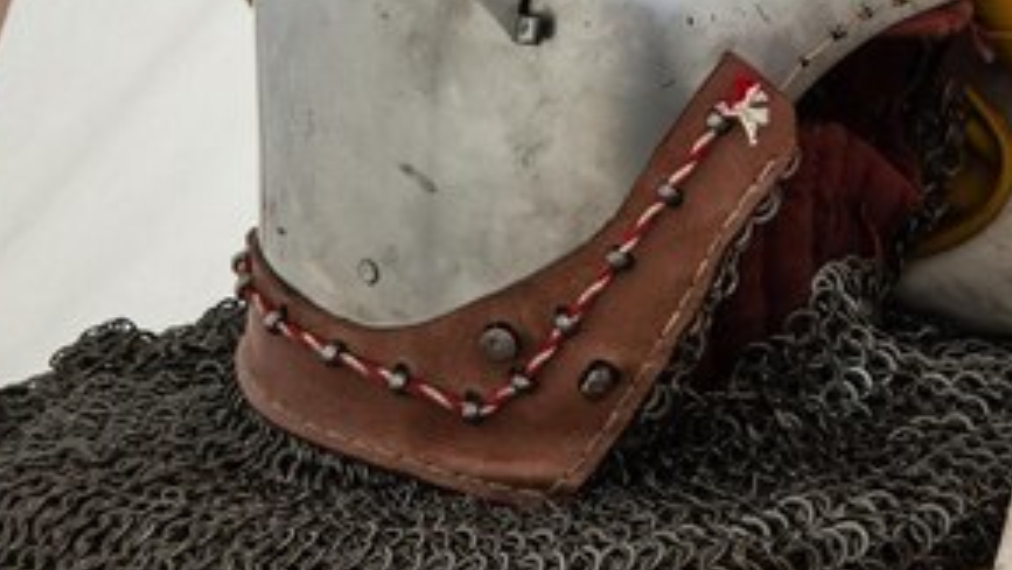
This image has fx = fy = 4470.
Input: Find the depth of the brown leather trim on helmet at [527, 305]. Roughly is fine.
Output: Its depth is about 153 cm.
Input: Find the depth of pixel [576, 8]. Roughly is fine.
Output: Its depth is about 151 cm.
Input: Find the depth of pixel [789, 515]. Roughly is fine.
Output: Its depth is about 150 cm.
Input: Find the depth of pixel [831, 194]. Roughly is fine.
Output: Its depth is about 163 cm.
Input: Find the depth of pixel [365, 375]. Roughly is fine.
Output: Its depth is about 156 cm.
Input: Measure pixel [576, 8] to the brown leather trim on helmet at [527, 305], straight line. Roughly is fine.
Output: Roughly 10 cm.
